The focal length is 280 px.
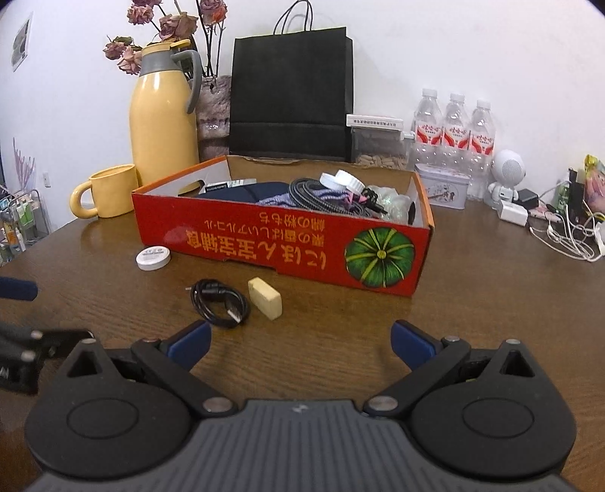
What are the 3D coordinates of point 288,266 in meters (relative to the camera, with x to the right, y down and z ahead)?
(-0.013, 0.012, 0.261)

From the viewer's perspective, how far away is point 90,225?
38.7 cm

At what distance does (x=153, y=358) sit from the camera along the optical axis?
73 millimetres

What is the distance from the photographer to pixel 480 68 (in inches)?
16.58

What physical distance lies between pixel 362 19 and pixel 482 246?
0.529m

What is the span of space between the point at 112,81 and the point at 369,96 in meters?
0.857

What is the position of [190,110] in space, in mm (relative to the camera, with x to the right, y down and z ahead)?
(-203, -260, 439)

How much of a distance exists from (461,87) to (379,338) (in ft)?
1.877

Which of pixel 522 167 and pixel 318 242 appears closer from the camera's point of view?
pixel 318 242

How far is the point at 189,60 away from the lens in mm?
445

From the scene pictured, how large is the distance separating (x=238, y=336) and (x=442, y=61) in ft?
2.091

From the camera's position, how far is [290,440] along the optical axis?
45 millimetres

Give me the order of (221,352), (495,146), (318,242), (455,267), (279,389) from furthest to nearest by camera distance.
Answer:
(495,146), (455,267), (318,242), (221,352), (279,389)

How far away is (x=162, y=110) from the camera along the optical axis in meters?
0.412

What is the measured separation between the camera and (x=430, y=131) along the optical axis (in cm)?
48.7

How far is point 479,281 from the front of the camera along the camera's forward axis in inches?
10.26

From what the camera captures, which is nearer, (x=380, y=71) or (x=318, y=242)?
(x=318, y=242)
